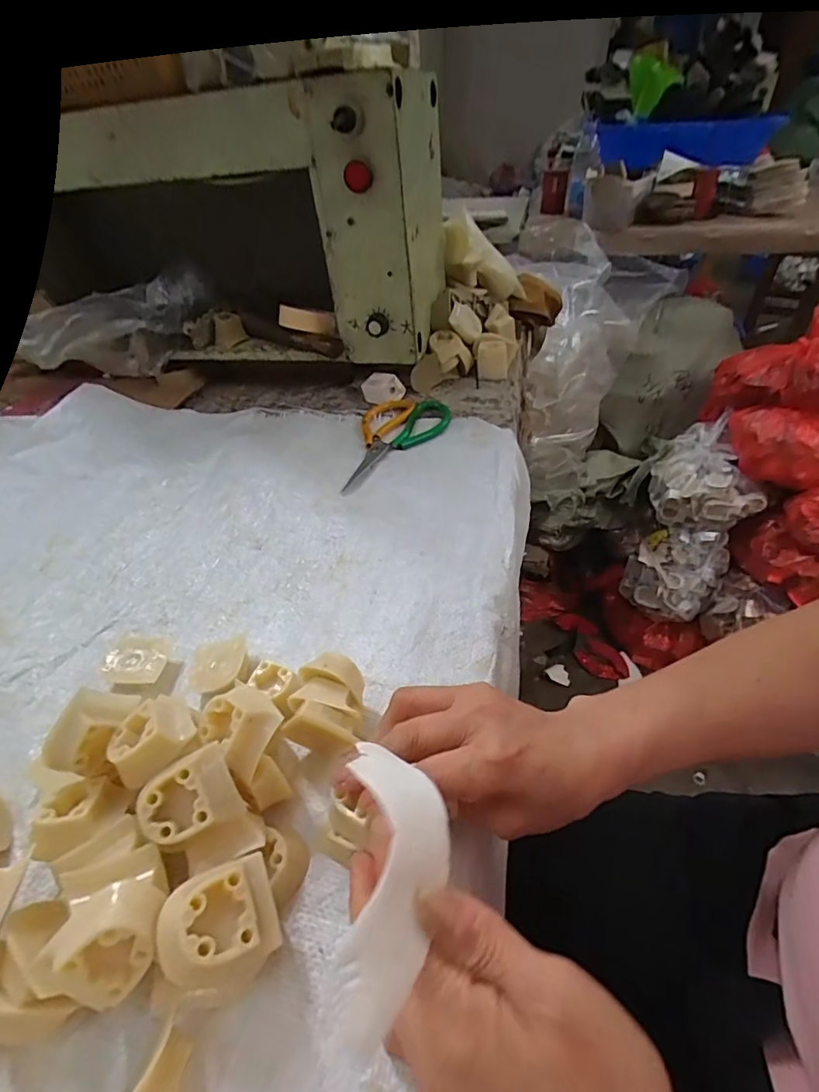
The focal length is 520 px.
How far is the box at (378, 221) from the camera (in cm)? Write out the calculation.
Edges: (369, 71), (383, 365)
Physical size ≈ 34.7 cm
Apparent size = sqrt((383 - 369)^2 + (365 - 71)^2) = 294 px
Distance from the camera = focal length * physical size / apparent size = 520 * 34.7 / 294 = 61.4 cm
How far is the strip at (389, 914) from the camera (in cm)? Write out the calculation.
Edges: (389, 751), (368, 1054)
Physical size ≈ 11.3 cm
Apparent size = sqrt((389 - 368)^2 + (1054 - 751)^2) = 304 px
Distance from the camera = focal length * physical size / apparent size = 520 * 11.3 / 304 = 19.3 cm
